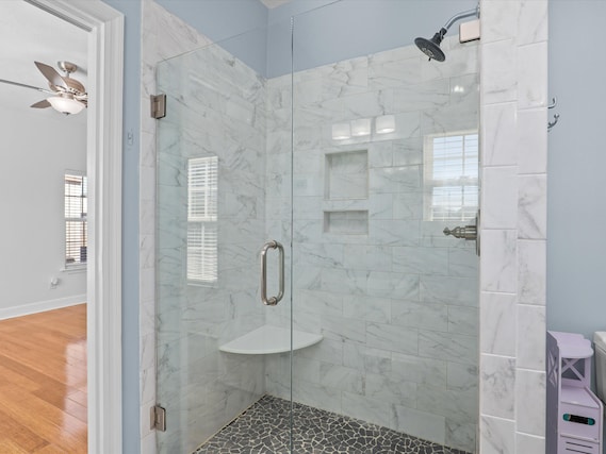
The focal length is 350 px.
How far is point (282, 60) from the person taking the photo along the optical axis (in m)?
1.63

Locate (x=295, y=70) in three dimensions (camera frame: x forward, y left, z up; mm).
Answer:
(1606, 33, 724)

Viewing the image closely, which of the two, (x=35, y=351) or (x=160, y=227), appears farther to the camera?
(x=35, y=351)

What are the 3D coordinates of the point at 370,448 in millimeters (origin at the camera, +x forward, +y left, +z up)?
(1443, -282, -928)

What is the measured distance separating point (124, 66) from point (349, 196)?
1128 mm

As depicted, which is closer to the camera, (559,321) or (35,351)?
(559,321)

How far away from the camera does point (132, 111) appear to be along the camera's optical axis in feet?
5.14

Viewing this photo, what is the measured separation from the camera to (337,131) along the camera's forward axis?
159 cm

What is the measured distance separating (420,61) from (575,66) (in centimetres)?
73

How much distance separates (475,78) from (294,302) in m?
1.13

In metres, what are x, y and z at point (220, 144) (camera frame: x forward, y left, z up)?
(1.62, 0.38, 0.38)

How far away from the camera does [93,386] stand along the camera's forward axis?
149 cm

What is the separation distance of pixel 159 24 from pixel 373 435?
2.09 meters

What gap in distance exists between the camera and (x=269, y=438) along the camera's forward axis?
1.58 meters

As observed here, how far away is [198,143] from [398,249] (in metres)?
1.05

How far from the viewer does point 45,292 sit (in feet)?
15.8

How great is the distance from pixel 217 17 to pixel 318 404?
7.18 feet

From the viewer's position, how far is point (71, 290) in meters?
5.10

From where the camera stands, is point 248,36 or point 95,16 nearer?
point 95,16

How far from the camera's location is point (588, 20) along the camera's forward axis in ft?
4.86

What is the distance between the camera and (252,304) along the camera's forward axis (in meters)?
1.60

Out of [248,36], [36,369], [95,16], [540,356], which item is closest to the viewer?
[540,356]

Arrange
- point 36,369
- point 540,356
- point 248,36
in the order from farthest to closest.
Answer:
point 36,369
point 248,36
point 540,356
